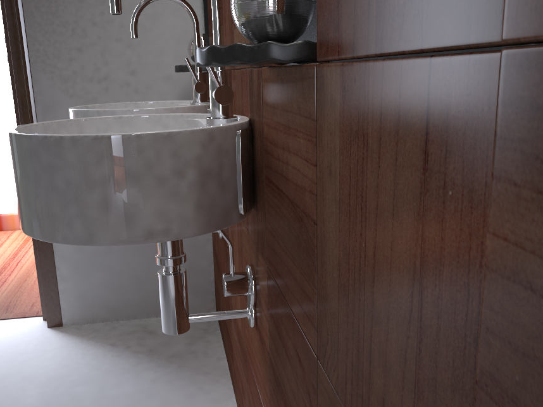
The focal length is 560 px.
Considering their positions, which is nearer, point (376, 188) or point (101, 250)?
point (376, 188)

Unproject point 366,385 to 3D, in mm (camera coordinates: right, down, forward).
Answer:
(78, 150, 461)

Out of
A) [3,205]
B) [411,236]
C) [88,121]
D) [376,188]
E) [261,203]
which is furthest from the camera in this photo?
[3,205]

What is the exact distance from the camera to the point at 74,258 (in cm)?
212

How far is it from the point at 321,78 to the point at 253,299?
617 mm

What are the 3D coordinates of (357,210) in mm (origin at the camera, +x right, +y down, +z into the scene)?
(69, 5, 457)

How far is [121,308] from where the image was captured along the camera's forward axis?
2.20 m

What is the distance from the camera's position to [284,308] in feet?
2.61

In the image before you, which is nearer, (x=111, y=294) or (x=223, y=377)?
(x=223, y=377)

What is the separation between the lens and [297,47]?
599 millimetres

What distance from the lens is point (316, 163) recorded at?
57cm

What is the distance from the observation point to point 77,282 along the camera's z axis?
7.04ft

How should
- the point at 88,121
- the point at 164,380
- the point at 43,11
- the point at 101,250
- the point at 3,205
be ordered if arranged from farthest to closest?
1. the point at 3,205
2. the point at 101,250
3. the point at 43,11
4. the point at 164,380
5. the point at 88,121

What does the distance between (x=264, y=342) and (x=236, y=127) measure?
390 millimetres

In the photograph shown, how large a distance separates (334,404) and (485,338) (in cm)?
33

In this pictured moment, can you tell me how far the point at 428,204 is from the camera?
1.09ft

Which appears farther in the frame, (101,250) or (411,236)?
(101,250)

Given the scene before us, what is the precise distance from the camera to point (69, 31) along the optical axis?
1.95 meters

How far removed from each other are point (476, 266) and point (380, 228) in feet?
0.42

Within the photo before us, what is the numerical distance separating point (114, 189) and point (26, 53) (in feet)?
4.53

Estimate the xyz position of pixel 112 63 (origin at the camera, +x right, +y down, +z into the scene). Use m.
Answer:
(-0.57, -0.50, 2.00)

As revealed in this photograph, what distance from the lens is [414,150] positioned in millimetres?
346

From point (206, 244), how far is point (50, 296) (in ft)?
2.08
